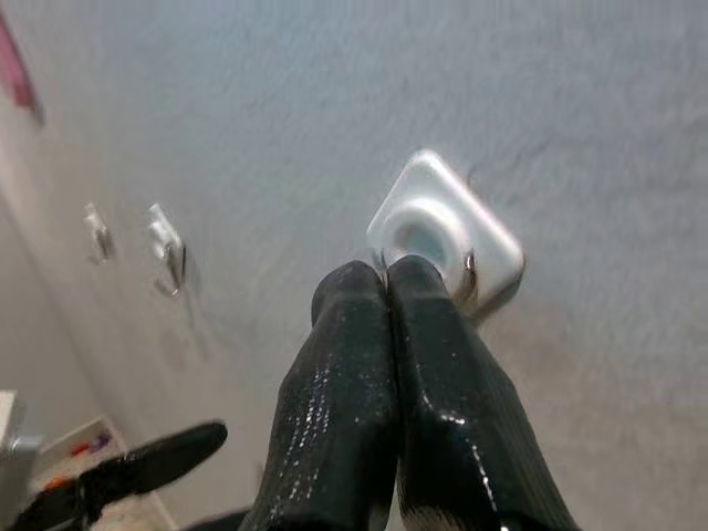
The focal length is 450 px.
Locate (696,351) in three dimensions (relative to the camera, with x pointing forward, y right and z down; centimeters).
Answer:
(8.8, 6.8, 1.8)

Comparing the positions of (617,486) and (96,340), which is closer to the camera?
(617,486)

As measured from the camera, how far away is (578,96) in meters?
0.09

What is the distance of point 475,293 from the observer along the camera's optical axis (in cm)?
12.0

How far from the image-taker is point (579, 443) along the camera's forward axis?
0.12 metres

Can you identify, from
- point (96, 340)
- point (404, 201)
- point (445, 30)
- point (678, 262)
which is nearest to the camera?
point (678, 262)

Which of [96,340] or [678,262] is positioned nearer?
[678,262]

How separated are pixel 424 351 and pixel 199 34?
0.592 feet

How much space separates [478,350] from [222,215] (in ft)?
0.64

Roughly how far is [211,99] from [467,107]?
0.13 meters

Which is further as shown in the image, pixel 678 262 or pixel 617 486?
pixel 617 486

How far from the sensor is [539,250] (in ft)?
0.35

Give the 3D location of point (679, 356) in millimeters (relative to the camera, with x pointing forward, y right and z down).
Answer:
(91, 67, 19)

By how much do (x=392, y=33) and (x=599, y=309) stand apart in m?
0.09

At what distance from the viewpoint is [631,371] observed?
99mm

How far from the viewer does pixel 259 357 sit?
27.6 cm

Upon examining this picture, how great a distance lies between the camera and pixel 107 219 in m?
0.47

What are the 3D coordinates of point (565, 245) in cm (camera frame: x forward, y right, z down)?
(10.1, 4.8, -0.4)

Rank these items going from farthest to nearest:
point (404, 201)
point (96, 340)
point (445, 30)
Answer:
point (96, 340)
point (404, 201)
point (445, 30)

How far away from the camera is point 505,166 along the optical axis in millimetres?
106

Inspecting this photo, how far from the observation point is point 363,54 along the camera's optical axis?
127 millimetres

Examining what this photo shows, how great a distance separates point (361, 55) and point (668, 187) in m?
0.09

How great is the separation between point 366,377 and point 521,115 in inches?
2.79
